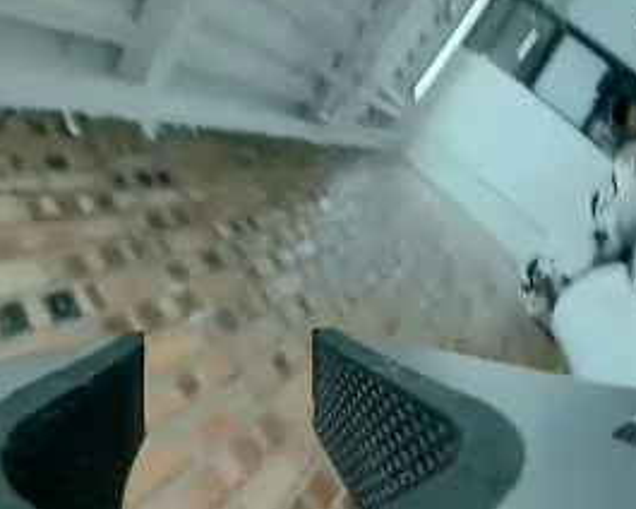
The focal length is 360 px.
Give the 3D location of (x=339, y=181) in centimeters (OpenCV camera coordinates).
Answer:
(11.0, -34.7, 175.7)

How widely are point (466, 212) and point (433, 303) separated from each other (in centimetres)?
274.9

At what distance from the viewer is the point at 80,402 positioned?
2.54 inches

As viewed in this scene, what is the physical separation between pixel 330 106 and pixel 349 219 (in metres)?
1.157

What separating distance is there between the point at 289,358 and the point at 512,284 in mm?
2365

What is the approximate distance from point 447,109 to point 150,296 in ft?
12.937

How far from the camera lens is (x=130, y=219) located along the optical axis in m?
0.635

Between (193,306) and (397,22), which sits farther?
(397,22)

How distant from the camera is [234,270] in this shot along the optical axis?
76.3 cm

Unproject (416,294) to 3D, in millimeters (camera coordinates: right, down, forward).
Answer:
(348, 144, 1353)

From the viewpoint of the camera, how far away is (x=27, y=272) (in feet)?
1.368

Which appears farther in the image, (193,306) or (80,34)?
(80,34)

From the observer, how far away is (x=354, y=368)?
91mm

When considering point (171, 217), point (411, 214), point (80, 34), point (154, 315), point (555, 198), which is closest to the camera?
point (154, 315)

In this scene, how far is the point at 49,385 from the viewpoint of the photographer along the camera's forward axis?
6.1 cm

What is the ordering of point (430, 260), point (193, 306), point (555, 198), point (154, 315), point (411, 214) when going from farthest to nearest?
point (555, 198) > point (411, 214) > point (430, 260) > point (193, 306) > point (154, 315)

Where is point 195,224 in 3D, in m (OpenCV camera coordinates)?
(-0.267, -0.060, 0.774)

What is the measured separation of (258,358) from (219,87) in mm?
1602

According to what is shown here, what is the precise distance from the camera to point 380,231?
1.594 metres

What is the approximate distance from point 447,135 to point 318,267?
3374mm

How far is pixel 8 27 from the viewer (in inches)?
27.76

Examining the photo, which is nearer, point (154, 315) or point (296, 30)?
point (154, 315)

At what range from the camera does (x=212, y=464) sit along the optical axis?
0.461m
